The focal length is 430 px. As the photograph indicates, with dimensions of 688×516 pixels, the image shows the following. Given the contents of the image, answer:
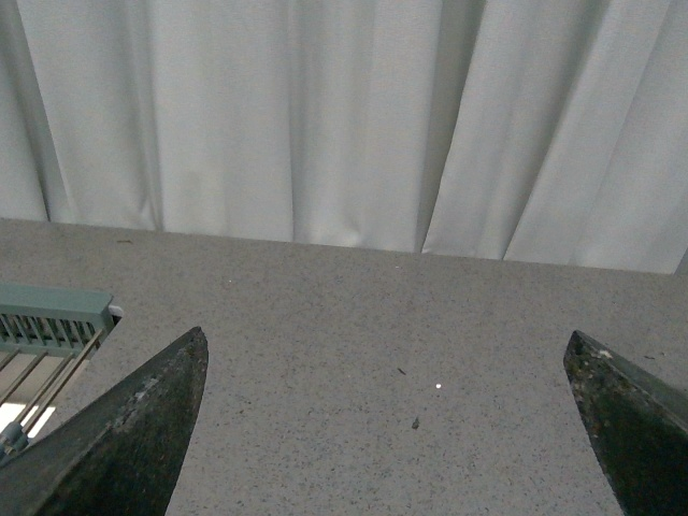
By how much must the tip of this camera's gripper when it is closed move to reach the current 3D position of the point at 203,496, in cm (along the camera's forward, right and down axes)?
(23.5, -12.1, 16.5)

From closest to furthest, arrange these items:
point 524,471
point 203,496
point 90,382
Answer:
point 203,496 < point 524,471 < point 90,382

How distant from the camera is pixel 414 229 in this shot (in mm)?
644

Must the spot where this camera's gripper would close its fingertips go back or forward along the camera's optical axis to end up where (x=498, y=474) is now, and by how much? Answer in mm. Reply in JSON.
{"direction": "forward", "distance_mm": 265}

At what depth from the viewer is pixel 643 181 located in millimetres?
585

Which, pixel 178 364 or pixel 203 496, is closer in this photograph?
pixel 178 364

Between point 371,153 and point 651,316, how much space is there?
17.07 inches

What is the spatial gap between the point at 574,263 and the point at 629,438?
2.180ft

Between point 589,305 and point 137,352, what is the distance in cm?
57.0

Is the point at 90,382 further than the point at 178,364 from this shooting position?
Yes

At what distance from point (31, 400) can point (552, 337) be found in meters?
0.582

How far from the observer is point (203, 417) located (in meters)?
0.396

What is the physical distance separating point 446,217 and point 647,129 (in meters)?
0.276

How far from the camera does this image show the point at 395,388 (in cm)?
43.9

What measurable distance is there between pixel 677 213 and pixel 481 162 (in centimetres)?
29.9

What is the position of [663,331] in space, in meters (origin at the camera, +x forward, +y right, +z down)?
(0.542, 0.408, 0.086)

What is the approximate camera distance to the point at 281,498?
0.340 m

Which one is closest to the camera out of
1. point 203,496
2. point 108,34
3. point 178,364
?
point 178,364

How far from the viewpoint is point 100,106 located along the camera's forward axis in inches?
22.30

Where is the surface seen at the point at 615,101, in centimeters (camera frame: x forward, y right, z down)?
(51.8, 33.2, -19.9)

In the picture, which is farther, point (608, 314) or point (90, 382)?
point (608, 314)

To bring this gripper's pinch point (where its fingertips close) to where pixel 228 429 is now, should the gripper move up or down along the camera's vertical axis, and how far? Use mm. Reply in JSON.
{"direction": "down", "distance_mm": 131}

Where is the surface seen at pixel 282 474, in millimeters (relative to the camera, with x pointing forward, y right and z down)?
(356, -51, 175)

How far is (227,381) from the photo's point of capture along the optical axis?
0.434 meters

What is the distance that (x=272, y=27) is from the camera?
503 mm

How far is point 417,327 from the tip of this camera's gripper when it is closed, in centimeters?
43.1

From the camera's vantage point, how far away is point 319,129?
0.579m
